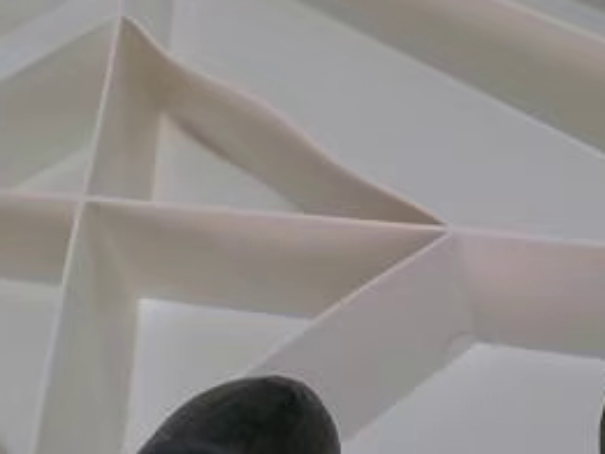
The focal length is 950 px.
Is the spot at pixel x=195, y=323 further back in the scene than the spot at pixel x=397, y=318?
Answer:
yes
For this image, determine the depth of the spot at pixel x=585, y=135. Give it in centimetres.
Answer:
21.4 cm
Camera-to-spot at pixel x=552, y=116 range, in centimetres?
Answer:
22.2 cm
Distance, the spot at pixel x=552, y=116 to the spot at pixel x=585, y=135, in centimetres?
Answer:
1.0 cm
